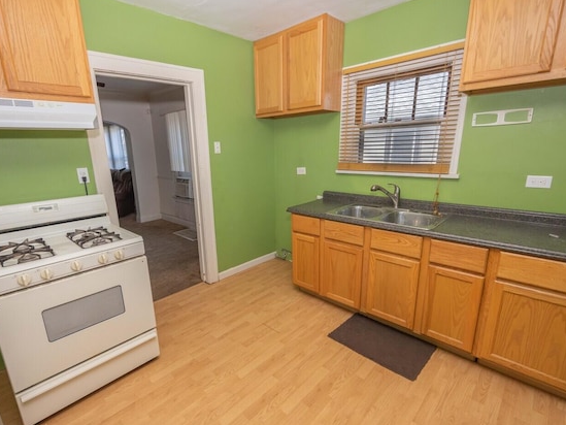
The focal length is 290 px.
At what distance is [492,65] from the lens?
6.10 feet

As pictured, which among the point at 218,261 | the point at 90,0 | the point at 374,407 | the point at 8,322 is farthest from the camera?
the point at 218,261

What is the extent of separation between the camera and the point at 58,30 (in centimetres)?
159

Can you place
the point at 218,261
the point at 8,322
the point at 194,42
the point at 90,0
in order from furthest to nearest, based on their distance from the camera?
the point at 218,261
the point at 194,42
the point at 90,0
the point at 8,322

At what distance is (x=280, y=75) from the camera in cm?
289

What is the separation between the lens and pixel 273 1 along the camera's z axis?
2.29m

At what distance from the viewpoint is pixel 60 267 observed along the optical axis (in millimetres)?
1461

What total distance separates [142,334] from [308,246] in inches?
59.4

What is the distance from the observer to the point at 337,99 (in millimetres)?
2840

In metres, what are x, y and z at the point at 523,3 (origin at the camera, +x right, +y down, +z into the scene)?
(1.31, -1.14, 1.73)

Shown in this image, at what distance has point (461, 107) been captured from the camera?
228cm

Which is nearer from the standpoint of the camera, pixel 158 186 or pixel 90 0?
pixel 90 0

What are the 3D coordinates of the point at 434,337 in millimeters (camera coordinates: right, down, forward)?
(1054, 881, 2103)

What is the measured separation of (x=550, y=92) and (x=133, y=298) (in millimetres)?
2917

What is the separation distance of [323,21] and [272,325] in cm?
257

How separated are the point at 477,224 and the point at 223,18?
2.57 m

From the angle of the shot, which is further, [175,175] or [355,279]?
[175,175]

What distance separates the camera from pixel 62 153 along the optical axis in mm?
1991

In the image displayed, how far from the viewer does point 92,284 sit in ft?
5.19

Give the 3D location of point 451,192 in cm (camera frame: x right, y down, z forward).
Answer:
(132, -15, 242)

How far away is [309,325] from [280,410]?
0.82m

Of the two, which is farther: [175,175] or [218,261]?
[175,175]

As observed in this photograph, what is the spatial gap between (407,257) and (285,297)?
1234mm
